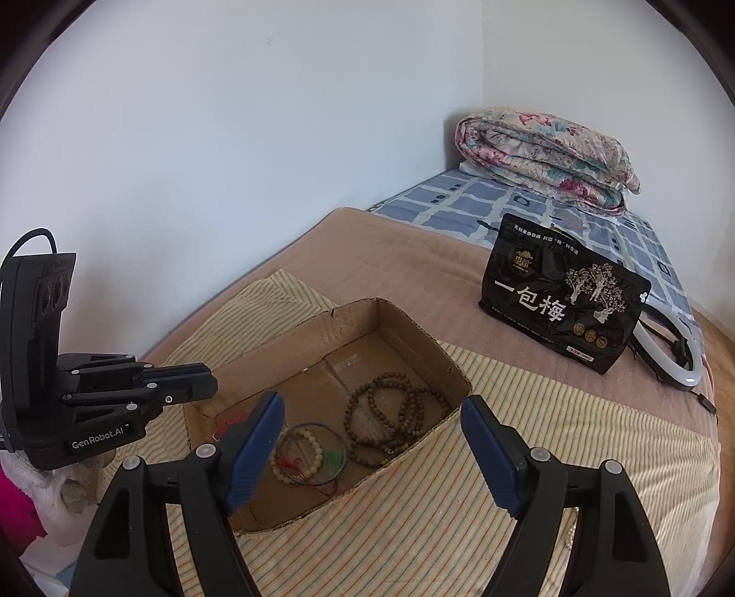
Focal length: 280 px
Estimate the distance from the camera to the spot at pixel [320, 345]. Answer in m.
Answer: Approximately 0.336 m.
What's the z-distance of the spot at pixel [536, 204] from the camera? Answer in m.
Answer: Looks like 0.766 m.
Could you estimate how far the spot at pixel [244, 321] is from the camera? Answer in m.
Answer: The camera is 0.403 m from the spot at pixel [244, 321].
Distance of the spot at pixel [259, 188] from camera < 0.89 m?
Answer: yes
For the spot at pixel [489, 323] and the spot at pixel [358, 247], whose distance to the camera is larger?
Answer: The spot at pixel [358, 247], it's more distant.
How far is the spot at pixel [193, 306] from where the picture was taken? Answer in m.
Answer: Close to 0.439 m.
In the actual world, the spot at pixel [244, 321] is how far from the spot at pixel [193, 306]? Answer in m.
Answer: Estimated: 0.134 m.
